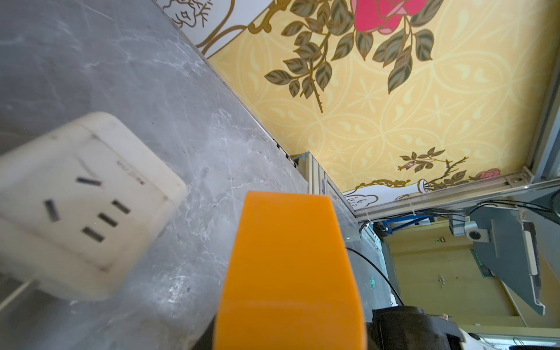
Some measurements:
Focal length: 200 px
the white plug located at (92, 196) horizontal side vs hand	left
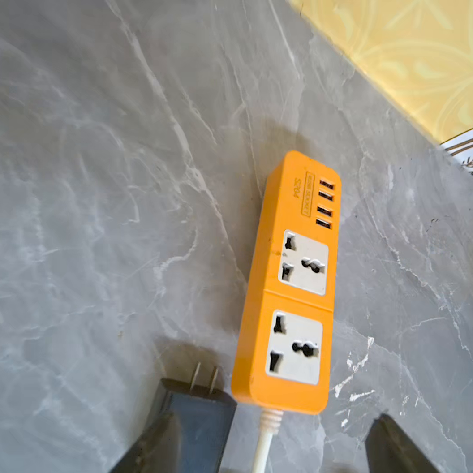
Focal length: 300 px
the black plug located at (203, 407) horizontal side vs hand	left
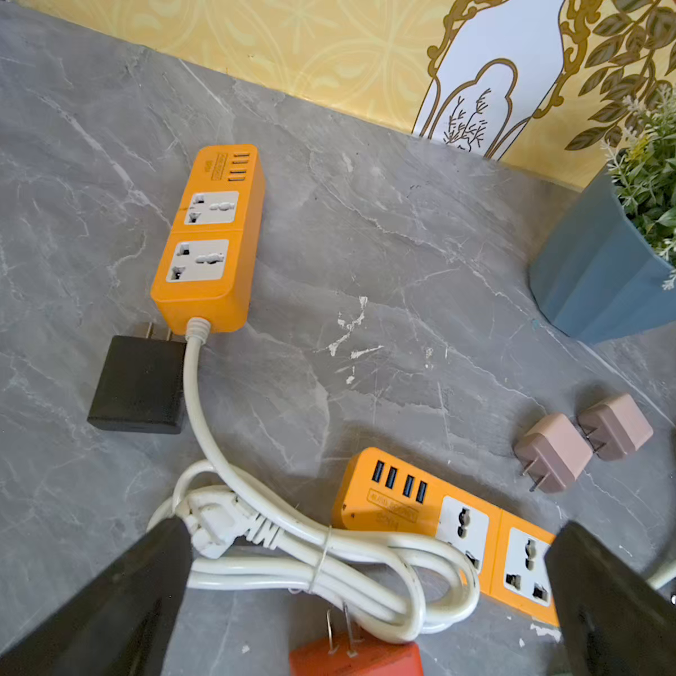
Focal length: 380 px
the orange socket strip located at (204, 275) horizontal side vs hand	left
